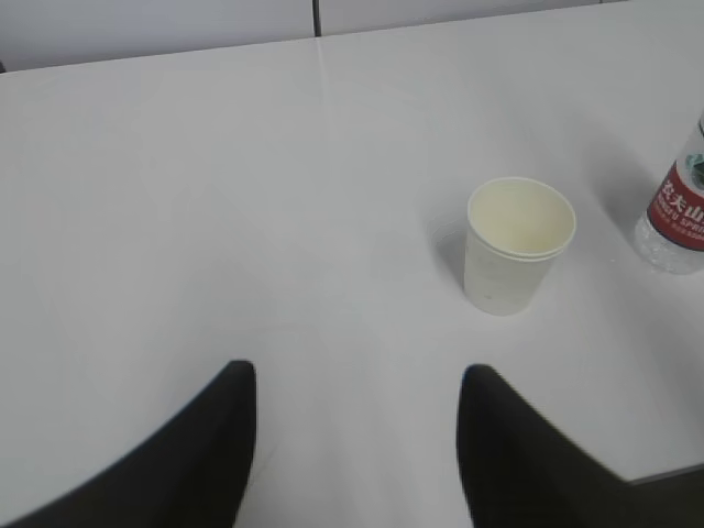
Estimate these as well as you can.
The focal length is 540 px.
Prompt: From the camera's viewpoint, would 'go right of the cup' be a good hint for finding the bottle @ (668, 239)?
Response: Yes

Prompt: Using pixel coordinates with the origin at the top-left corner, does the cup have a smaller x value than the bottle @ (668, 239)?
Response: Yes

